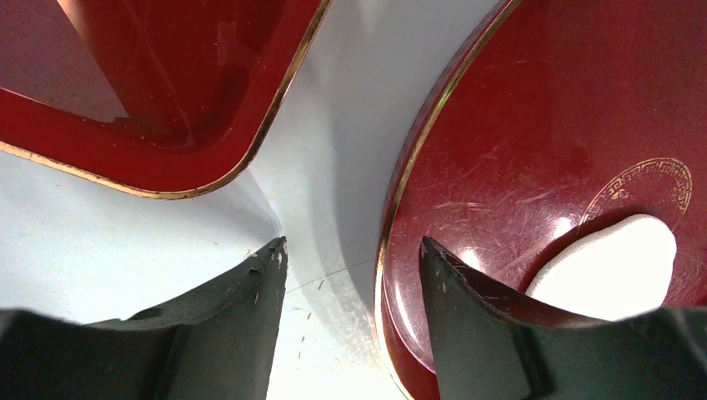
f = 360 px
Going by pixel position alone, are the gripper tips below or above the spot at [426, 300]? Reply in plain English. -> The gripper tips appear above the spot at [426, 300] in the picture.
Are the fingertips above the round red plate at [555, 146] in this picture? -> No.
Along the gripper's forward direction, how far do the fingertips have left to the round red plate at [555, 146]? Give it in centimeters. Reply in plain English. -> The approach depth from the fingertips to the round red plate at [555, 146] is about 3.9 centimeters.
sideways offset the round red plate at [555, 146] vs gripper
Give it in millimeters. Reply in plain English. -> With respect to the gripper tips, the lateral displacement of the round red plate at [555, 146] is 90 millimeters right.
